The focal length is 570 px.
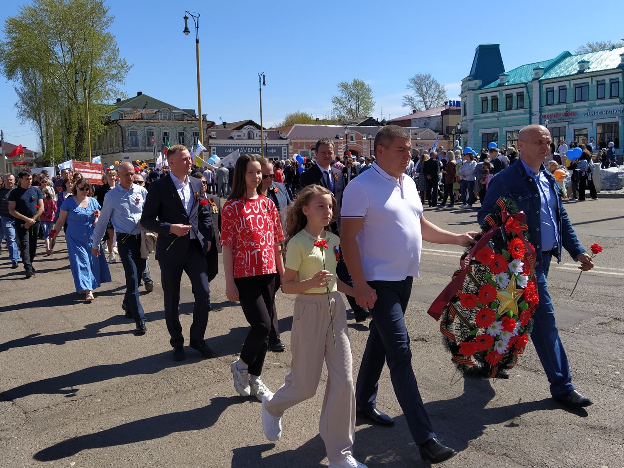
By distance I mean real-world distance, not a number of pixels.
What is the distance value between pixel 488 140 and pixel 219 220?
2396 inches

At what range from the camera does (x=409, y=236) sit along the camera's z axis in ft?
11.2

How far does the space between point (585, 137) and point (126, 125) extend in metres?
52.6

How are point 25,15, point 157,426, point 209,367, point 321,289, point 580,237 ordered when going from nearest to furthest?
point 321,289 → point 157,426 → point 209,367 → point 580,237 → point 25,15

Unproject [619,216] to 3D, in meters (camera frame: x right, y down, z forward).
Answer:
(7.56, -0.45, 14.33)

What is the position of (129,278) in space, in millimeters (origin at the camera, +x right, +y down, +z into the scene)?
(-2049, 497, 6321)

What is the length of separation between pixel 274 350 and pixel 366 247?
2.41 meters

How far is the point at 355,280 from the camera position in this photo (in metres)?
3.30

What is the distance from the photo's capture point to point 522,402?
4.17m

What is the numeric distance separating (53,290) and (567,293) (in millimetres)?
7480

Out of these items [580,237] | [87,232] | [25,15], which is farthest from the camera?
[25,15]

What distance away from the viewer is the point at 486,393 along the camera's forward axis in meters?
4.37

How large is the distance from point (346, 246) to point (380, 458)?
50.4 inches

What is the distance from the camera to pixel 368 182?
3360 millimetres

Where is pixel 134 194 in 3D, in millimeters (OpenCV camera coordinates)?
(-2154, -483, 6801)

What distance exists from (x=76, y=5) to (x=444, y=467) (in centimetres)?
4952

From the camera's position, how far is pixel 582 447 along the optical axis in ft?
11.5

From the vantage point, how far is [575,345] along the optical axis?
5.29 meters

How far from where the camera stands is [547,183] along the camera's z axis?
424 centimetres

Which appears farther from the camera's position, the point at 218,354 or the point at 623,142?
the point at 623,142

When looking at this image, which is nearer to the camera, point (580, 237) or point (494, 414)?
point (494, 414)

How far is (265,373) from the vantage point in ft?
16.1

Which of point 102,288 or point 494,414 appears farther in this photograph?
point 102,288
